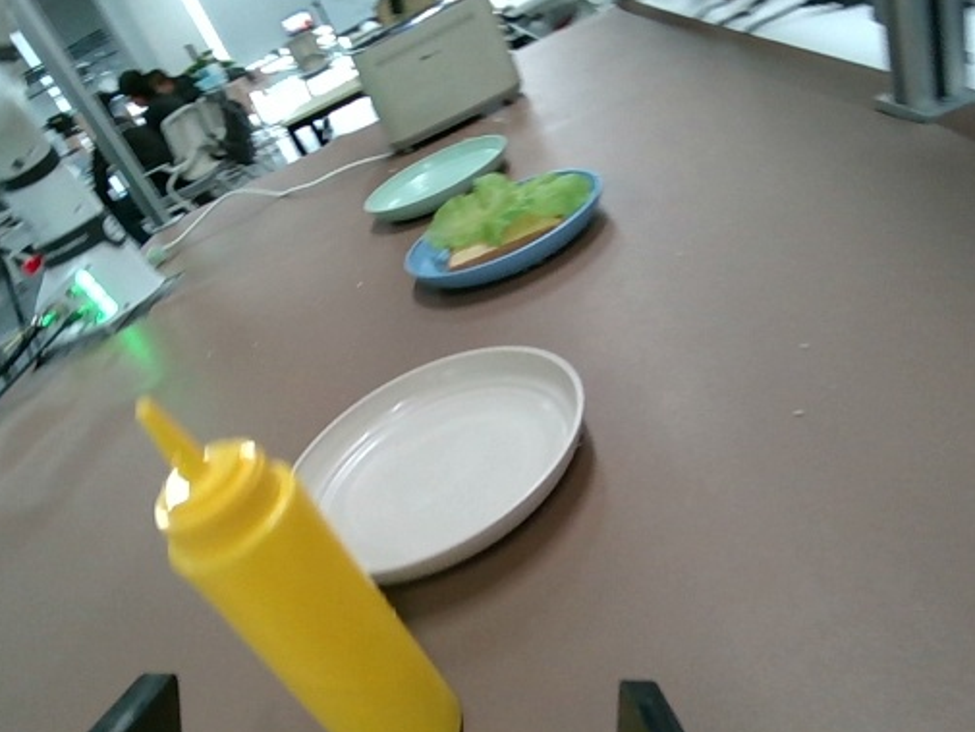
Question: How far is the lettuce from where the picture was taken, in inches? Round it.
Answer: ~27 inches

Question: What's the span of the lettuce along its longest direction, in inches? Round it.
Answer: ~6 inches

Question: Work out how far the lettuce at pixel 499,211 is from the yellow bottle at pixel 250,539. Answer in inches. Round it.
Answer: ~21 inches

